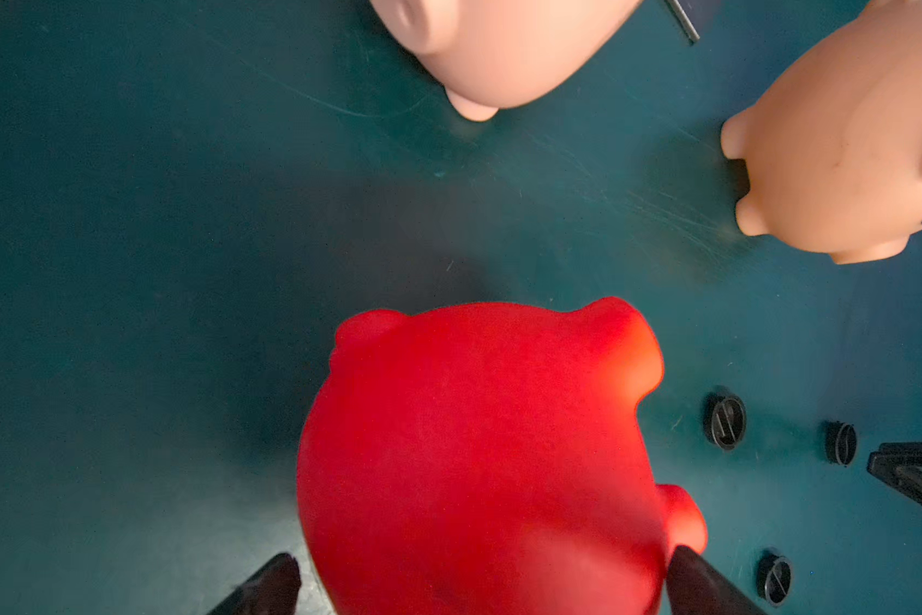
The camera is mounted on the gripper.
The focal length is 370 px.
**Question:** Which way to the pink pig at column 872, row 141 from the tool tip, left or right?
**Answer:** right

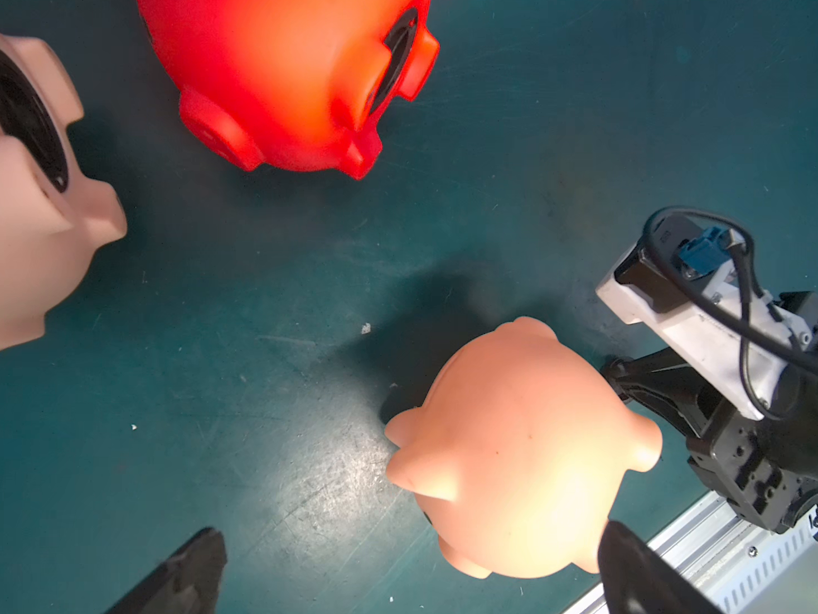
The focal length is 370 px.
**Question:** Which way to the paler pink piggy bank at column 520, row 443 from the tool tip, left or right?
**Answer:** right

